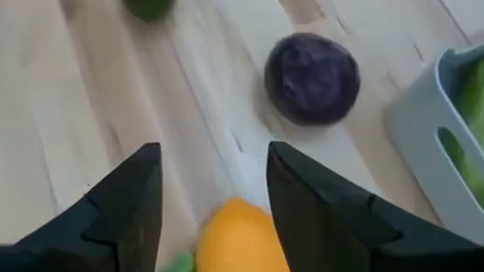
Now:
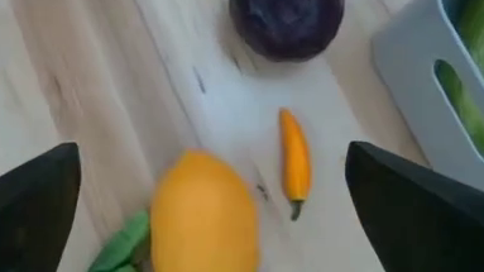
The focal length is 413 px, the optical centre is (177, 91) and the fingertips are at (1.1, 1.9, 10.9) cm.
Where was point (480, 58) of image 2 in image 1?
[477, 128]
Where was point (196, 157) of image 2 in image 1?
[238, 204]
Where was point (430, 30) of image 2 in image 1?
[432, 104]
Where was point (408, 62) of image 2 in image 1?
[416, 129]
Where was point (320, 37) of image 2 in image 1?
[340, 106]
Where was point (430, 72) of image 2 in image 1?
[434, 137]
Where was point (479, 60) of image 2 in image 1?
[476, 129]
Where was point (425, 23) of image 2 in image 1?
[427, 98]
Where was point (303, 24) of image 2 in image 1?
[327, 95]
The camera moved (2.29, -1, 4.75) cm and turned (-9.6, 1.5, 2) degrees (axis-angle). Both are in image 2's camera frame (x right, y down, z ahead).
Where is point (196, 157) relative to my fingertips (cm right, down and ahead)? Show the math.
Match in image 1: (238, 204)
Lens distortion: small
Without the rotation = (238, 204) rotated by (9.6, -1.5, -2) degrees = (228, 130)
Disparity in x = 228 - 196 = 32 px
Pixels from centre = 228 - 177 = 51 px
Depth = (focal length * move right - pixels from centre * move ahead) / disparity = (413 * 2.29 - 51 * 4.75) / 32 = (945.77 - 242.25) / 32 = 703.52 / 32 = 22.0 cm
Right of the camera = (x - centre x) * depth / focal length = (196 - 177) * 22.0 / 413 = 1.0 cm
Down from the camera = (y - centre y) * depth / focal length = (157 - 91) * 22.0 / 413 = 3.5 cm
From the fingertips = (right, down, depth) - fingertips = (1.0, 3.5, 22.0) - (1.1, 1.9, 10.9) = (-0.1, 1.6, 11.1) cm
If I closed now, would that point be between the fingertips? no
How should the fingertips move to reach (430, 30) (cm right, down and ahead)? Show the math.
Match in image 1: (432, 104)
Lens distortion: small, but the shift is too small to rely on once the turn is undone
Depth: about 20.1 cm
Right of the camera = (x - centre x) * depth / focal length = (430 - 177) * 20.1 / 413 = 12.3 cm
Down from the camera = (y - centre y) * depth / focal length = (30 - 91) * 20.1 / 413 = -3.0 cm
From the fingertips = (right, down, depth) - fingertips = (12.3, -3.0, 20.1) - (1.1, 1.9, 10.9) = (11.2, -4.9, 9.2) cm
If I closed now, would that point be between the fingertips? no
